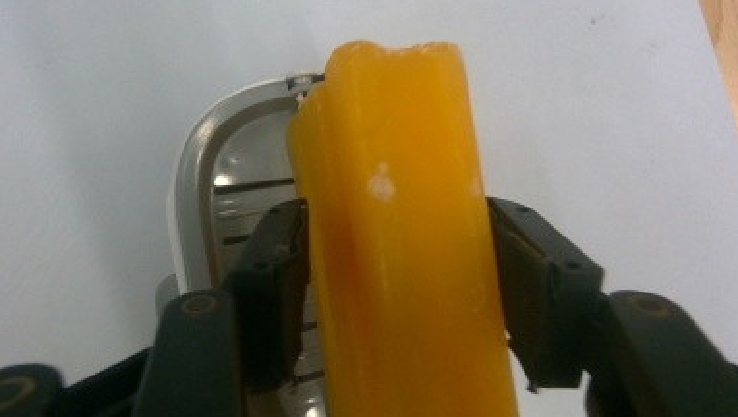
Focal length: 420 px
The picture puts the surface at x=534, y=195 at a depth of 7 inches.
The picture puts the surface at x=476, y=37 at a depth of 7 inches.
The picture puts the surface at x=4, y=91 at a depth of 6 inches.
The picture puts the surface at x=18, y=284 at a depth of 6 inches.
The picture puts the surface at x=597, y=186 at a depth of 8 inches.
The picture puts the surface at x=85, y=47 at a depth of 6 inches.
